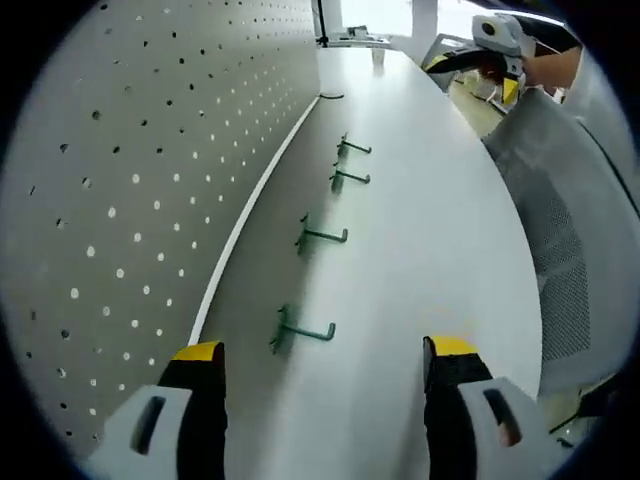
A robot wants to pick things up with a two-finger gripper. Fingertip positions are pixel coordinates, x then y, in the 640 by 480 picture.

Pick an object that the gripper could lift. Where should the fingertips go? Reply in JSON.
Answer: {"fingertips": [[326, 142], [363, 156]]}

